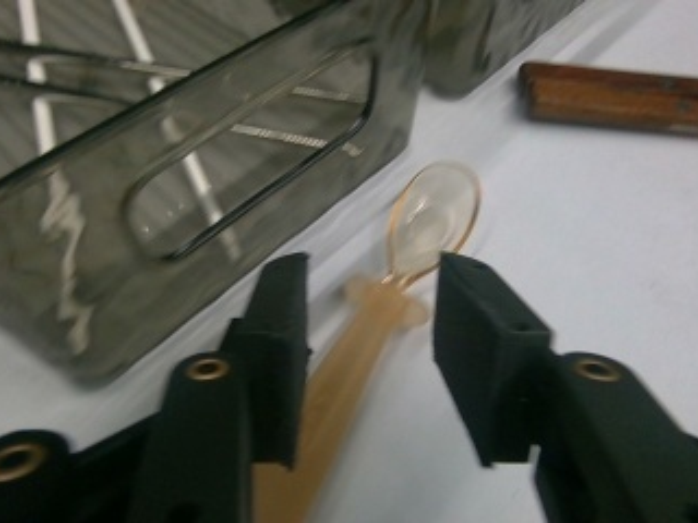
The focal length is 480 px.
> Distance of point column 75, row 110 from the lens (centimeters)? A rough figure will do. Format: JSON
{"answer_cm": 20}
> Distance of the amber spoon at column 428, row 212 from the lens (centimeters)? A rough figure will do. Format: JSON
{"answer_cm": 18}
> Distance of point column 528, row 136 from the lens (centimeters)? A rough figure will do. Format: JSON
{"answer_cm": 20}
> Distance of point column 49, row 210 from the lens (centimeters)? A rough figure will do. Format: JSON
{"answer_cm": 9}
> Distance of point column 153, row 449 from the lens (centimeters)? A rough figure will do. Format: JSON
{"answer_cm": 5}
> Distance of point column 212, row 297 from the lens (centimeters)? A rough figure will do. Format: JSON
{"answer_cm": 15}
